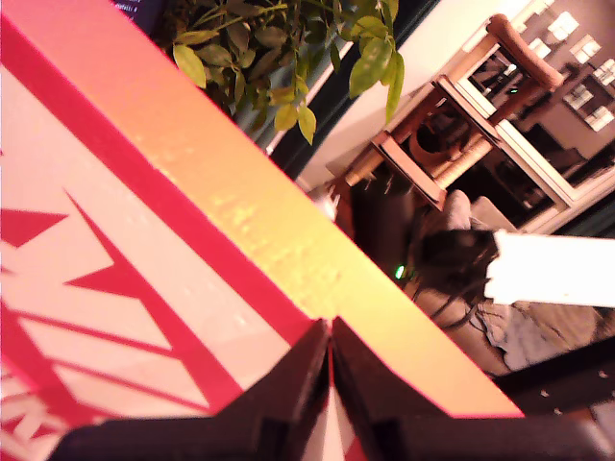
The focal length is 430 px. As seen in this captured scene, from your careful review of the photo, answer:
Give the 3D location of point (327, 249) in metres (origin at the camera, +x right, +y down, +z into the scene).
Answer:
(0.003, 0.003, 0.145)

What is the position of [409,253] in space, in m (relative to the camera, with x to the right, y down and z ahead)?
(0.091, 0.014, 0.432)

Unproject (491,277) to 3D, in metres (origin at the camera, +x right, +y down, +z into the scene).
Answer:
(0.164, 0.036, 0.413)

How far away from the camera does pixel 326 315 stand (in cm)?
13.1

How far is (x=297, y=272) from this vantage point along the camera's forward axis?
0.431 ft

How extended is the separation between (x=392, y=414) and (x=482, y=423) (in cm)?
2.5

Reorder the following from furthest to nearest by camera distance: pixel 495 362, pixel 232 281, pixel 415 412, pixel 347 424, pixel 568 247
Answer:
1. pixel 495 362
2. pixel 568 247
3. pixel 232 281
4. pixel 347 424
5. pixel 415 412

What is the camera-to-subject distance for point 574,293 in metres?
0.406

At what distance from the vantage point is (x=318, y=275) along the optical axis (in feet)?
0.448

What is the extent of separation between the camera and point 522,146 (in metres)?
2.590

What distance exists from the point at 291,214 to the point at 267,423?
0.290ft

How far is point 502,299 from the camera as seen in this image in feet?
1.364

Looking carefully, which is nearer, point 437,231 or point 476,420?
point 476,420

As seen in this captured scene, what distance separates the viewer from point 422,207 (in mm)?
414

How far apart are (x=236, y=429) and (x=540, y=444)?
38 mm

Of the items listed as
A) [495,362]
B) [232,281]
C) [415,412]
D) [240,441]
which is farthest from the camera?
[495,362]

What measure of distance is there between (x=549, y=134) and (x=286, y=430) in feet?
12.007

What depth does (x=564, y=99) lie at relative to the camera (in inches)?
122.64

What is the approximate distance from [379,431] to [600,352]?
508mm

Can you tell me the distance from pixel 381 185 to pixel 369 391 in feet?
1.085

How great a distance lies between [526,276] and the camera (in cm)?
41.0

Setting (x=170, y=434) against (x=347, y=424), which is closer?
(x=170, y=434)

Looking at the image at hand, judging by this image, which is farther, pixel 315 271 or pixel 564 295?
pixel 564 295
